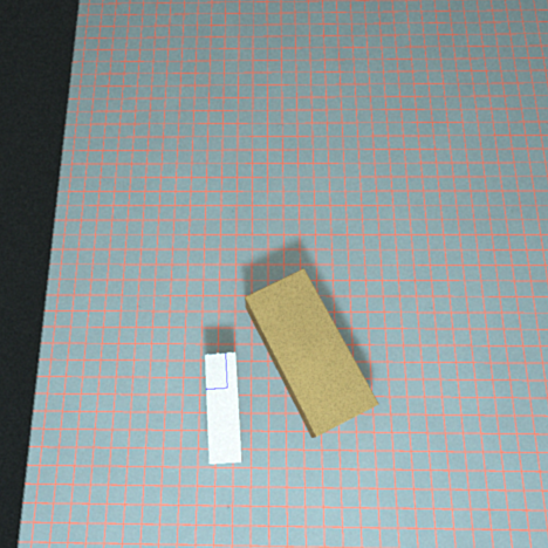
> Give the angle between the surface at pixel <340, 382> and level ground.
Approx. 0 deg
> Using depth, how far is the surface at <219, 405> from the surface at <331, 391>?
Approx. 10.1 cm
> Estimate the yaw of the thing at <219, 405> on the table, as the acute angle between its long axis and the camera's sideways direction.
Approx. 86 deg
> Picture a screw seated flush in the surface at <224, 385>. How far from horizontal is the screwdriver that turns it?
Approx. 90 deg
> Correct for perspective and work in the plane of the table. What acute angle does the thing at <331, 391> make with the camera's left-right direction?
Approx. 63 deg
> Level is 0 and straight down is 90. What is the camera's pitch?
Approx. 73 deg
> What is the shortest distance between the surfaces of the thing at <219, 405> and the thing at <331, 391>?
Approx. 3.0 cm
